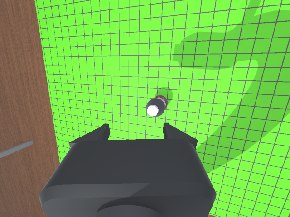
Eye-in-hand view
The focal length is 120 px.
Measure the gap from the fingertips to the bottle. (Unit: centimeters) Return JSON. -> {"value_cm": 19.2}
